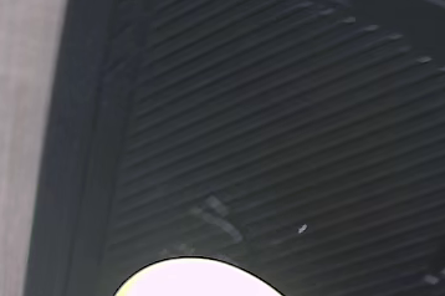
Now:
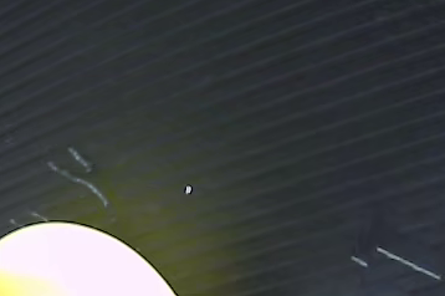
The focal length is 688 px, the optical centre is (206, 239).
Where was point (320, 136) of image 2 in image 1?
[400, 187]
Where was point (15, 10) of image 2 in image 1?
[158, 89]
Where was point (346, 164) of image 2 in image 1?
[419, 208]
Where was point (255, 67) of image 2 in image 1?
[350, 137]
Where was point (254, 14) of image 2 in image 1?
[348, 96]
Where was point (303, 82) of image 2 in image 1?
[387, 148]
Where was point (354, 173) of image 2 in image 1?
[426, 214]
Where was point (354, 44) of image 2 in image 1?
[424, 118]
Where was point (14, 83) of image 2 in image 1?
[160, 147]
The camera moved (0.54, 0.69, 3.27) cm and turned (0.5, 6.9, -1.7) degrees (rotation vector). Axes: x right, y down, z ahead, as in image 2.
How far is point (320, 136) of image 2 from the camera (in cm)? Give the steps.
Match in image 1: (400, 187)
Lens distortion: too large to triangulate
Depth ≈ 9.5 cm
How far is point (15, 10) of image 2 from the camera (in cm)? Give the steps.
Match in image 1: (158, 89)
Lens distortion: too large to triangulate
Depth ≈ 9.8 cm
